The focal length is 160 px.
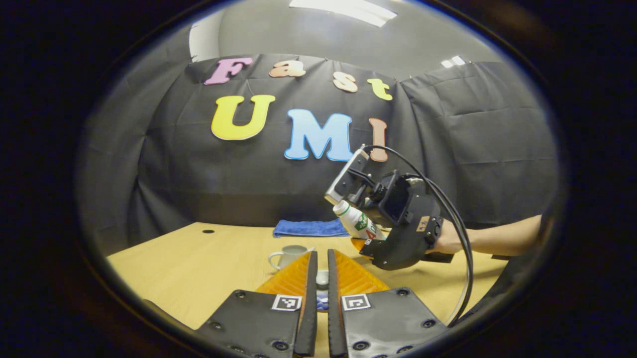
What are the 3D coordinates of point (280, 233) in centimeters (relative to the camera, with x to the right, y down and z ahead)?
(-16.9, 24.7, 64.6)

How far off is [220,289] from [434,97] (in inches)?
64.09

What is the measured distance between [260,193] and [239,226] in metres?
0.238

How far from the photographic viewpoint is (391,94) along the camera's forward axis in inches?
40.72

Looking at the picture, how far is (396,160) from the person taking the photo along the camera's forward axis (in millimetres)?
978

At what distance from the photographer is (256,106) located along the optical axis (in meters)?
0.762

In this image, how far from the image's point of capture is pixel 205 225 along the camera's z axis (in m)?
0.659

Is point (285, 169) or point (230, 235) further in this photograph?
point (285, 169)

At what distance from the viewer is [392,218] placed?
0.625 feet

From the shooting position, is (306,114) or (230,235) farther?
(306,114)

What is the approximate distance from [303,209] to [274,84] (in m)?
0.899

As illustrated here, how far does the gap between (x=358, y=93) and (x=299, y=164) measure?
0.742 m

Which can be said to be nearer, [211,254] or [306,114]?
[211,254]

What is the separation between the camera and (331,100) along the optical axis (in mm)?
885

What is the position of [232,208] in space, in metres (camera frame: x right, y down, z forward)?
(-0.448, 0.141, 0.721)

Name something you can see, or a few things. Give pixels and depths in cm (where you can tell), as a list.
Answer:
- folded blue towel (308, 227): 69.7 cm
- teapot (287, 255): 30.7 cm
- small white lid (322, 279)

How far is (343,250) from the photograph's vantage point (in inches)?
19.46

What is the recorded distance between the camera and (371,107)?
37.57 inches
